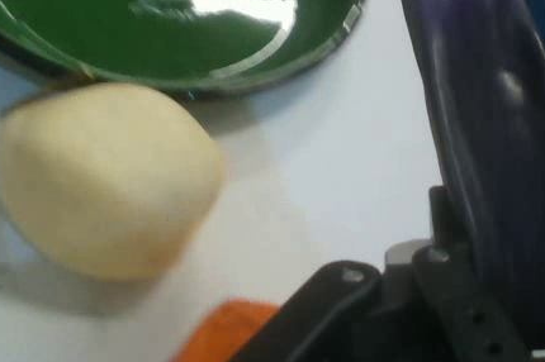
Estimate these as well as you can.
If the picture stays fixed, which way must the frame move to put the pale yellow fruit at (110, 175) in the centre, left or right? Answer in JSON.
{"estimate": "left"}

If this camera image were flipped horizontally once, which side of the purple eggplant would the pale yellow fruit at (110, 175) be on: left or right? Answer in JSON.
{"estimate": "right"}

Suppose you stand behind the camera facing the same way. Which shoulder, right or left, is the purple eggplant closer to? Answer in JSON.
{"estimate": "right"}

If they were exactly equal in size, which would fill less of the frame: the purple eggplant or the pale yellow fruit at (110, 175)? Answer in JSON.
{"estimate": "the pale yellow fruit"}

